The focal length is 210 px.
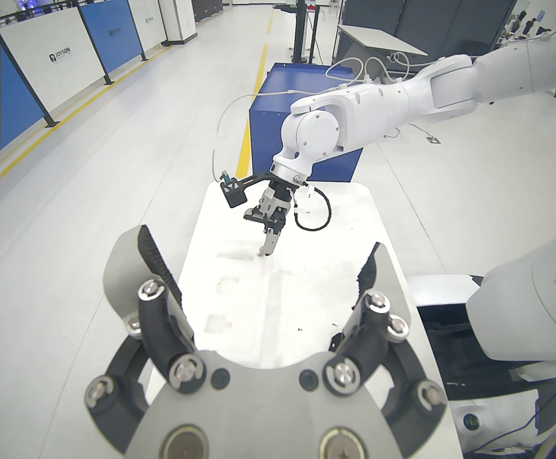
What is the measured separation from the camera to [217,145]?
2021 mm

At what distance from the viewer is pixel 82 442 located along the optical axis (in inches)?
27.91

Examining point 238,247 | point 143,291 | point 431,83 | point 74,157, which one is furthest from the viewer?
point 74,157

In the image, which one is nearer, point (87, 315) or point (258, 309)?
point (258, 309)

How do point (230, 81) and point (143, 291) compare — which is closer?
point (143, 291)

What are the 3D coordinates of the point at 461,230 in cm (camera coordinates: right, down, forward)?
(142.9, -2.1, 144.9)

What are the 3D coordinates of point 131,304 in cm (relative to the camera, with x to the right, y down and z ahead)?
(-5.8, 3.0, 8.7)

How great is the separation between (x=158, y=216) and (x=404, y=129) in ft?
9.066

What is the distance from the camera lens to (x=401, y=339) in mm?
75

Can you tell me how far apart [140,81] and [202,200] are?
3.199 meters

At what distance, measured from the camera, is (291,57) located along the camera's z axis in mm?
3703

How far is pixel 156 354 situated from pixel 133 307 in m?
0.029

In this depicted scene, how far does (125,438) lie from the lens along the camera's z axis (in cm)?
5.3

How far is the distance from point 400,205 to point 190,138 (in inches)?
80.78

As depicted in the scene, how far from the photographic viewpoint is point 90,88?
2976 millimetres

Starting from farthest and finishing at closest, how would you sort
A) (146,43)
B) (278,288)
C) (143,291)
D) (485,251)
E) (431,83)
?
(146,43), (485,251), (278,288), (431,83), (143,291)

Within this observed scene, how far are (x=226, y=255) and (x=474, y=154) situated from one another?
9.635 ft

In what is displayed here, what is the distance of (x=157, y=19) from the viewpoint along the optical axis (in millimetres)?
4184

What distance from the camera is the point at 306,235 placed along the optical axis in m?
0.634

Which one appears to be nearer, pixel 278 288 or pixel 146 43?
pixel 278 288

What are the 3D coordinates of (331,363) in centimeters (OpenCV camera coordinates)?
(2.0, 3.9, 6.1)

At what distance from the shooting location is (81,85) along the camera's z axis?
2.776 m

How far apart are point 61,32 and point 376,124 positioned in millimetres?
4190
